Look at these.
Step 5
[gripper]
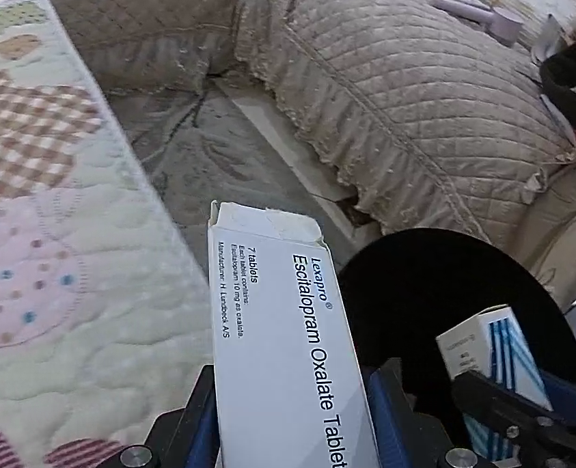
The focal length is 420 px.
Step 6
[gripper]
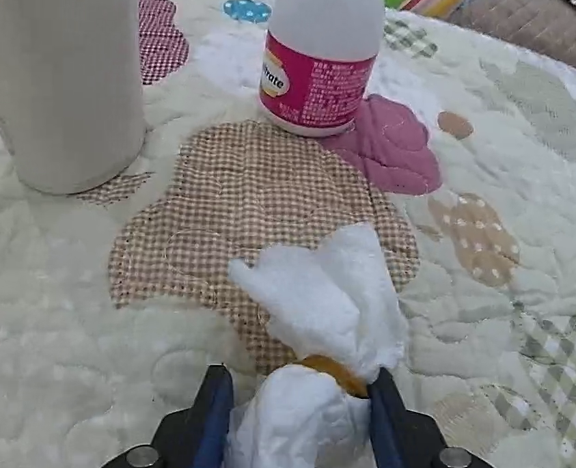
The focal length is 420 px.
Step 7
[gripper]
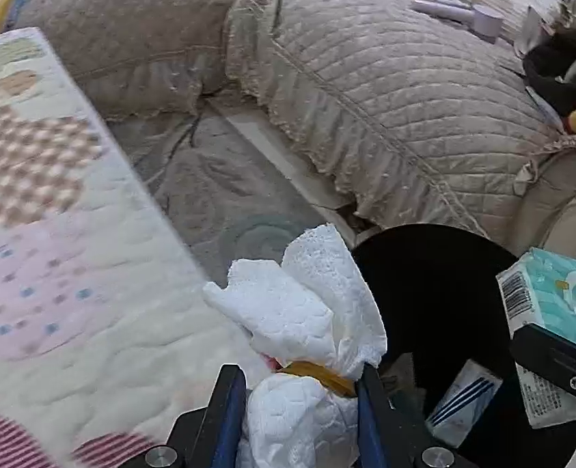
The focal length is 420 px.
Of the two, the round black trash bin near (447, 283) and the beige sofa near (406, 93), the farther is the beige sofa.
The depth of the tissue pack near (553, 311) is 154 millimetres.
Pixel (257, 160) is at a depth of 1025 millimetres.
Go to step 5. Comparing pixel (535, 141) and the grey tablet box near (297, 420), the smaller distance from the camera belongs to the grey tablet box near (297, 420).
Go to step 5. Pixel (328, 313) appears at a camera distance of 120 millimetres.
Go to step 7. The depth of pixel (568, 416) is 134 millimetres.
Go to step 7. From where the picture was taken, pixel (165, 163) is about 966 millimetres away.
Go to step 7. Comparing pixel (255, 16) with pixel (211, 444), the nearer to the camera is pixel (211, 444).
